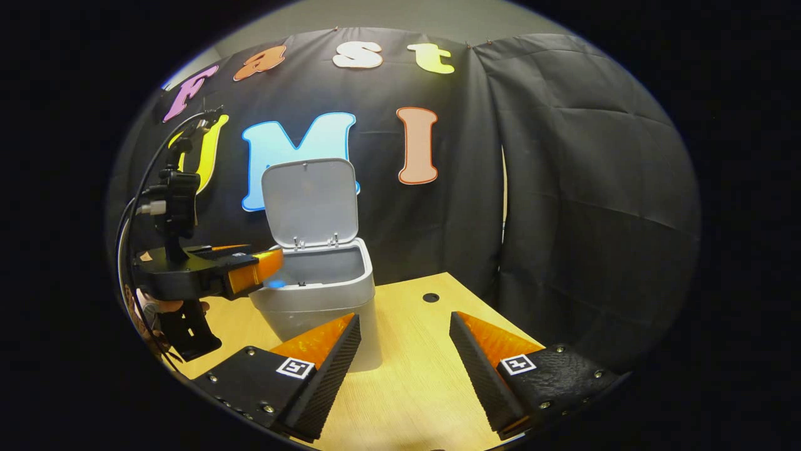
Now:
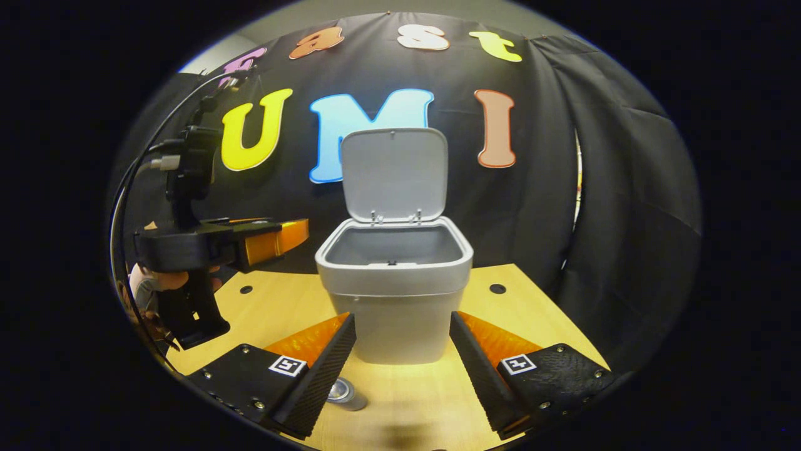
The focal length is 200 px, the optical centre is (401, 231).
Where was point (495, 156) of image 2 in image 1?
[415, 173]
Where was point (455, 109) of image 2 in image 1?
[376, 130]
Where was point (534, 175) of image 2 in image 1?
[458, 186]
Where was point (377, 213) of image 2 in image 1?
[299, 239]
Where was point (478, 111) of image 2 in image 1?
[399, 130]
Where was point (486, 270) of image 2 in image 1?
[419, 281]
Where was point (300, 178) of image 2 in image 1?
[235, 206]
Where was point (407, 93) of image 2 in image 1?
[331, 117]
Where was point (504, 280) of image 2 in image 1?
[437, 288]
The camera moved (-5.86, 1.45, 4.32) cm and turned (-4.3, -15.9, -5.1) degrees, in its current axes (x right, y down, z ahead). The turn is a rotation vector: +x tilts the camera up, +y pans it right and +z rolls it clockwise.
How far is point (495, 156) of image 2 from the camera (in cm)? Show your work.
In image 1: (415, 173)
Lens distortion: too large to triangulate
Estimated depth ~ 55.8 cm
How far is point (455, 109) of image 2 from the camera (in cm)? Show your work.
In image 1: (376, 130)
Lens distortion: too large to triangulate
Estimated depth ~ 49.3 cm
